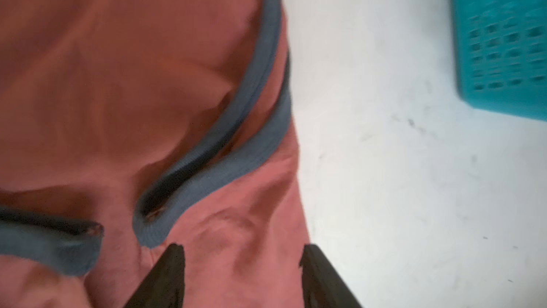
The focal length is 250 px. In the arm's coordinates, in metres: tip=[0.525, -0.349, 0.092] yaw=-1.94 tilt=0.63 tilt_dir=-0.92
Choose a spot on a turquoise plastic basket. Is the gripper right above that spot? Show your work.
Turquoise plastic basket: at (521, 13)
Where the gripper would land: (205, 213)
Gap right in the image ≈ 0.212 m
Gap up in the image ≈ 0.126 m
Image right, in the arm's axes = (cos(yaw), sin(yaw)) = (cos(-1.94), sin(-1.94)) = (-0.361, -0.933)
Image up, in the arm's axes = (-sin(yaw), cos(yaw)) = (0.933, -0.361)
Move = gap right × image right + gap up × image up = 0.212 × (-0.361, -0.933) + 0.126 × (0.933, -0.361) = (0.041, -0.243) m
Target = tip + move = (0.525, -0.349) + (0.041, -0.243) = (0.566, -0.592) m
Length of the move = √(0.041² + (-0.243)²) = 0.246 m
Lined up (within 0.02 m)? 0.246 ≥ 0.02, so no
